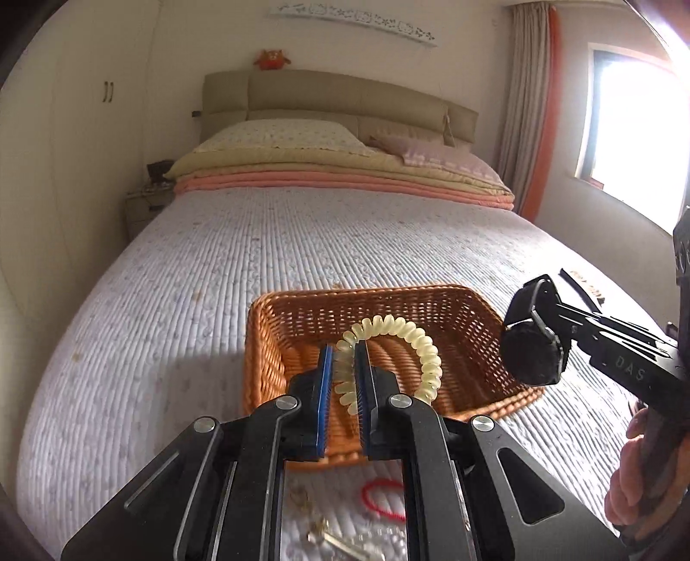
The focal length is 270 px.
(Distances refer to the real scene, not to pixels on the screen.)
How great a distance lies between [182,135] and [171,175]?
0.83 meters

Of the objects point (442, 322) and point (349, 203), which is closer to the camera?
point (442, 322)

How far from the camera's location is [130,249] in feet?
1.48

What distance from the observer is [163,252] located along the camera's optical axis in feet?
1.50

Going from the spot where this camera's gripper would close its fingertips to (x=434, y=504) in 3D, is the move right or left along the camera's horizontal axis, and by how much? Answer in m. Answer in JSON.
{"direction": "right", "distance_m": 0.018}

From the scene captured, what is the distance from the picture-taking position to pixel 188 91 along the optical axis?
1145 mm

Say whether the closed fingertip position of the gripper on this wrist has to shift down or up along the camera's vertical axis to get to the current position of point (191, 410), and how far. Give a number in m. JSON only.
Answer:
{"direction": "down", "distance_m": 0.088}

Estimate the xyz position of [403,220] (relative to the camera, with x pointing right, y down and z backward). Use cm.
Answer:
(18.0, -20.1, -78.5)

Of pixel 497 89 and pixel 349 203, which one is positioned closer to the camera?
pixel 349 203

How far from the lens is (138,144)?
1.18 m

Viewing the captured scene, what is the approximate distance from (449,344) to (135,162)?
196.4 centimetres

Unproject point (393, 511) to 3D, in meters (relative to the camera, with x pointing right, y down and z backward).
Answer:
(0.040, 0.186, -0.158)

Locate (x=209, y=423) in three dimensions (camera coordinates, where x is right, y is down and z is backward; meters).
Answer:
(-0.038, 0.039, -0.060)

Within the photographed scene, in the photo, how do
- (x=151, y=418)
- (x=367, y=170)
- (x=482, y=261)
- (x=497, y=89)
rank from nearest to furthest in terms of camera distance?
(x=151, y=418), (x=482, y=261), (x=367, y=170), (x=497, y=89)

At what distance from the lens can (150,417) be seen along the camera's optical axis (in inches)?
7.42

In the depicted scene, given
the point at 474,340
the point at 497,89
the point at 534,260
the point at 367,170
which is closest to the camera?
the point at 474,340

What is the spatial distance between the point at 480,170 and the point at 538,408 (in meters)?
1.35

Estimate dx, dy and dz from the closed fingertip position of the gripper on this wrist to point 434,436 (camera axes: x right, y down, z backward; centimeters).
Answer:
(2.3, 0.4, 7.3)

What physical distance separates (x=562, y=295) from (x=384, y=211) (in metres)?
0.60

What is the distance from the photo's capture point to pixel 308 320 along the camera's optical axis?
0.975ft

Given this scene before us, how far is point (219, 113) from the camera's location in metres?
1.19

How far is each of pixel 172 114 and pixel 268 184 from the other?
1152mm

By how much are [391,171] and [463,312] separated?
91.1cm

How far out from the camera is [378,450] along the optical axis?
0.204 ft

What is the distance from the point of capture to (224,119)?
1213 millimetres

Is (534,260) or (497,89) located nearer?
(534,260)

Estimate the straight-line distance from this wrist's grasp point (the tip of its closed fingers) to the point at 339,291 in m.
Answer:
0.17
